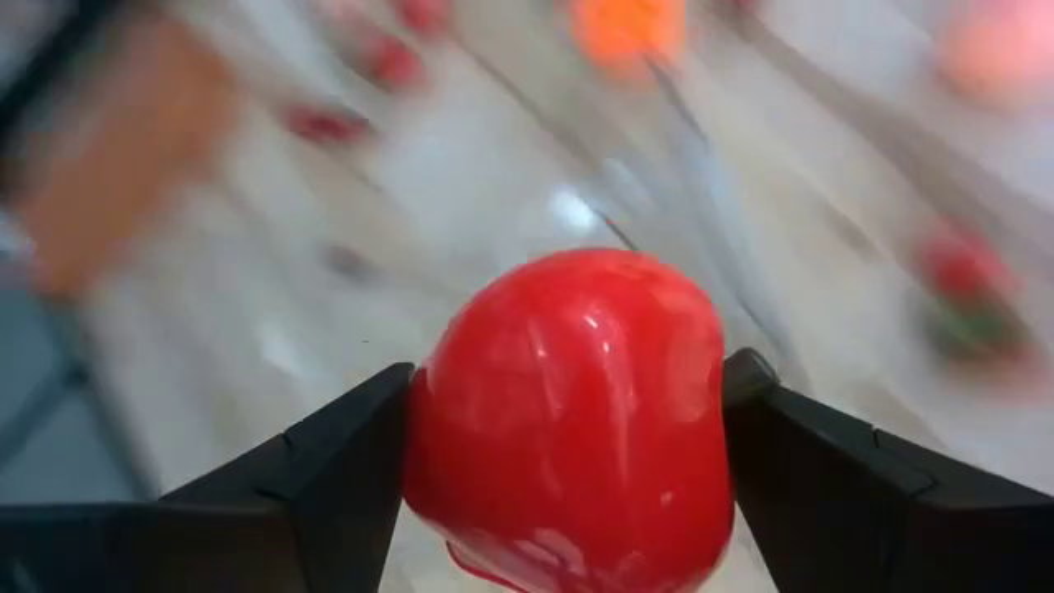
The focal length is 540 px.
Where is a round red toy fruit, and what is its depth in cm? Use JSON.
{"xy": [567, 419], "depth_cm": 7.6}
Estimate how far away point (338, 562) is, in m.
0.070
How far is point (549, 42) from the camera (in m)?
0.329
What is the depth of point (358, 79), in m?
0.376
